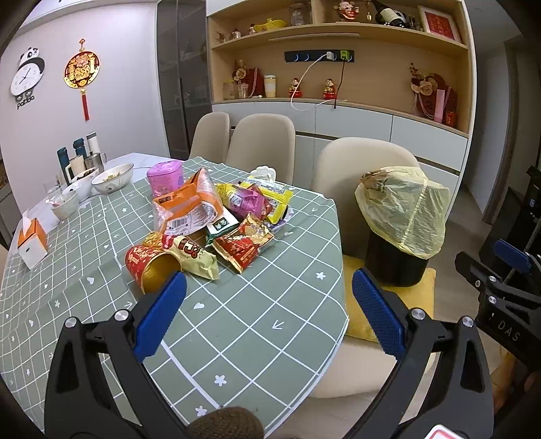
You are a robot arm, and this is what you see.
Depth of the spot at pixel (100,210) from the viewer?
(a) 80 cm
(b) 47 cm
(b) 47 cm
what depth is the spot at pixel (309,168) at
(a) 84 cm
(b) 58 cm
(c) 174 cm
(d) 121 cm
(d) 121 cm
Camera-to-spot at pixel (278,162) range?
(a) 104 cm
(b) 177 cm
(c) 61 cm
(a) 104 cm
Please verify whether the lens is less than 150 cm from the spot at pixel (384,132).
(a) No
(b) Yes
(b) Yes
